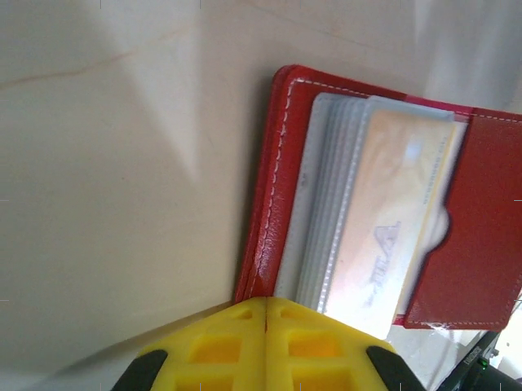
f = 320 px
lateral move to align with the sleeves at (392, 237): Right 0.043 meters
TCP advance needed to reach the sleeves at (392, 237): 0.024 meters
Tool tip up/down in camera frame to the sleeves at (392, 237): Up
